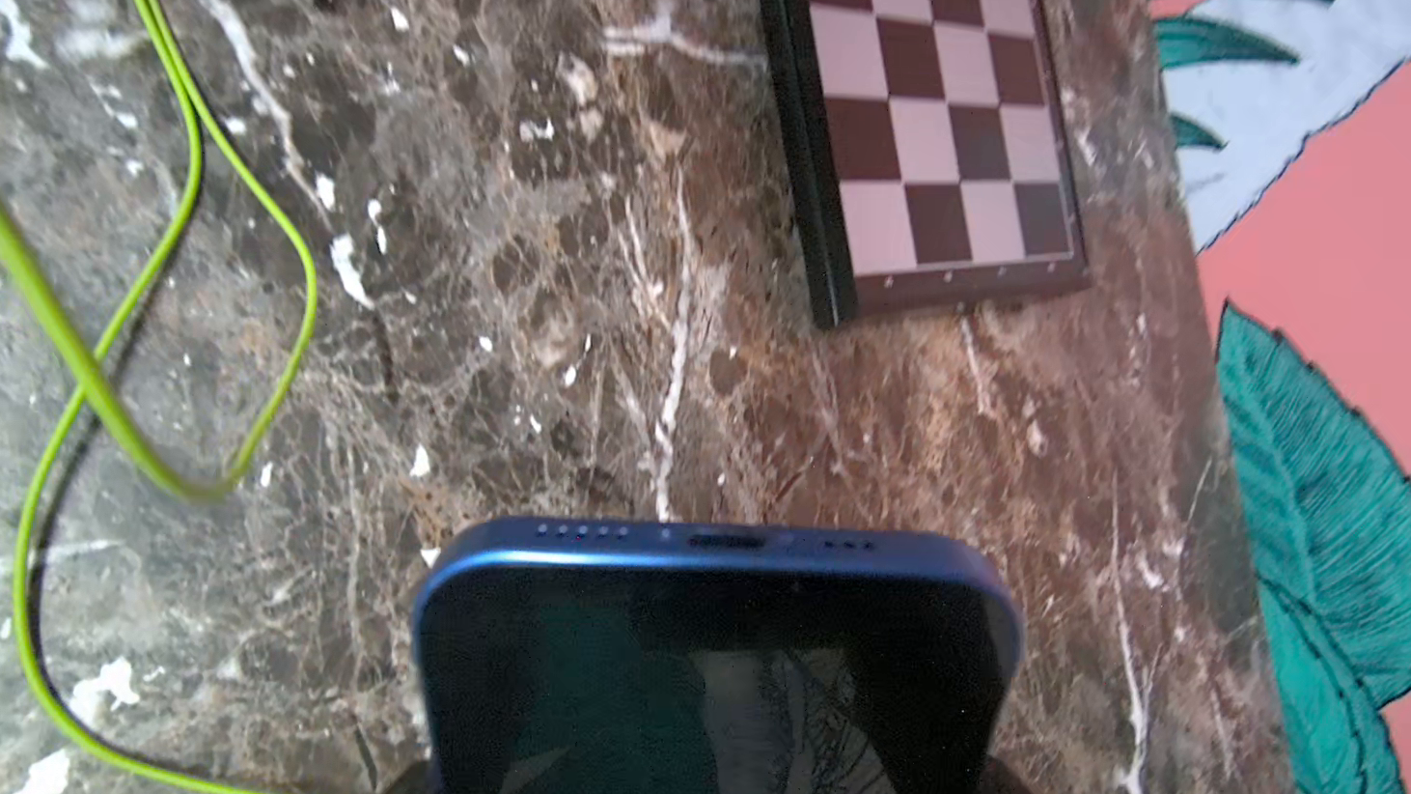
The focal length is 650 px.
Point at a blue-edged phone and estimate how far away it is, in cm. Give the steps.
Location: (712, 706)
Edge pixels: (434, 752), (984, 752)
Span in pixels = 984 − 434 = 550 px
Actual span ≈ 6.6 cm
Distance from the camera = focal length × actual span ÷ span in pixels = 650 × 6.6 ÷ 550 = 7.8 cm
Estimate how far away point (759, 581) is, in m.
0.068
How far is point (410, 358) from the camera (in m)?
0.202
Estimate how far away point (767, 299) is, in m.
0.260
